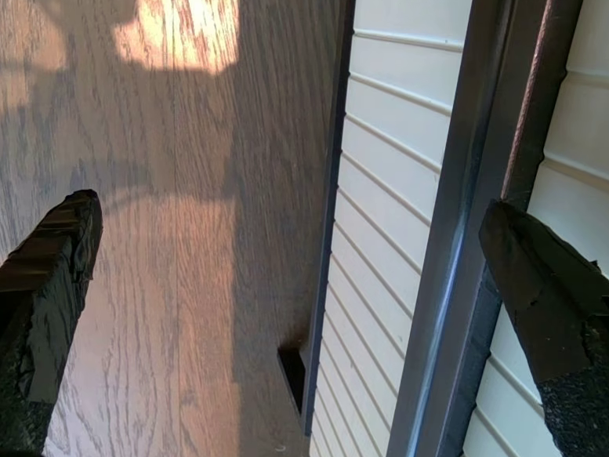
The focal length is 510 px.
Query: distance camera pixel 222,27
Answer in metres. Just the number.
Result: 0.360
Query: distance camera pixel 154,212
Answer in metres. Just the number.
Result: 0.399
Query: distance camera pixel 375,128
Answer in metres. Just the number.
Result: 0.246
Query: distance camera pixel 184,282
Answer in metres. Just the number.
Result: 0.431
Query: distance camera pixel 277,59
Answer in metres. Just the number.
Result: 0.380
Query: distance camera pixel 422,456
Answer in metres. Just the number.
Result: 0.183
